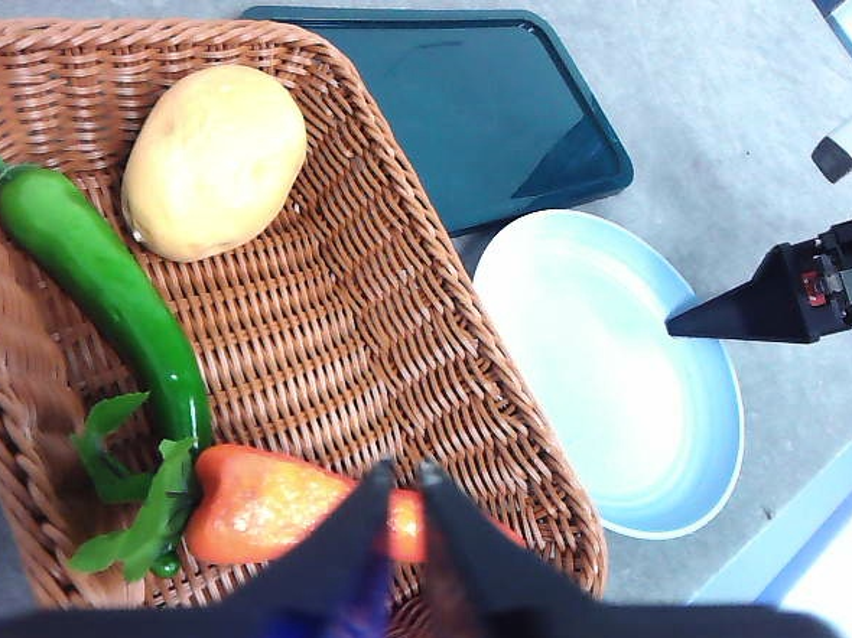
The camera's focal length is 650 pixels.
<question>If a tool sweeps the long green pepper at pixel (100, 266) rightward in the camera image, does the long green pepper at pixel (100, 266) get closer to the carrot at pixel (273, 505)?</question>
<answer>yes</answer>
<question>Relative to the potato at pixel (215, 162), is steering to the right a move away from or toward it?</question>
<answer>away from</answer>
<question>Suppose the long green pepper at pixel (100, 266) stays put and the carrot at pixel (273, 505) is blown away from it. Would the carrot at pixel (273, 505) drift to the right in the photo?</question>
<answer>yes</answer>
